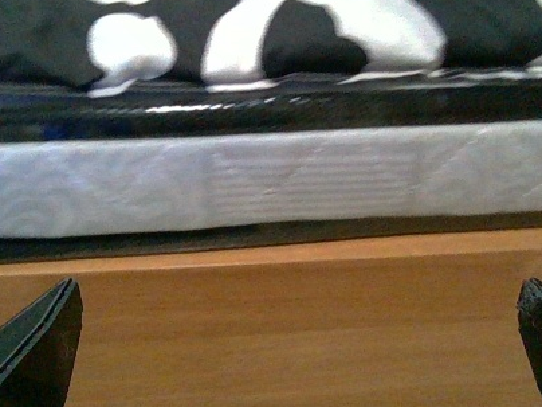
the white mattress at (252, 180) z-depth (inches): 10
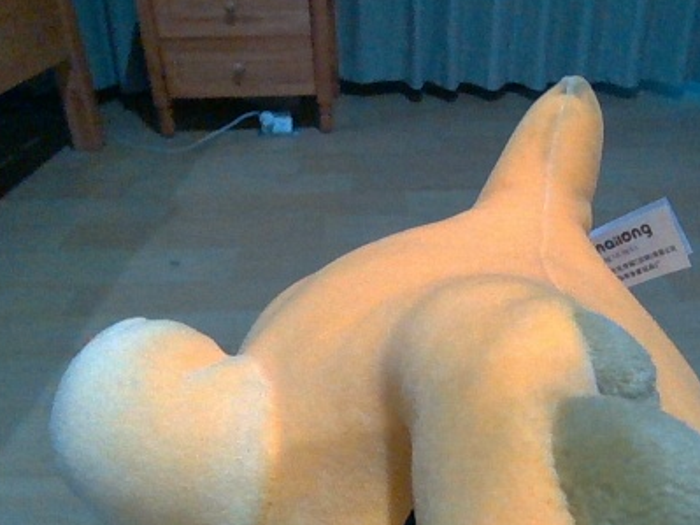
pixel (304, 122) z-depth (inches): 75
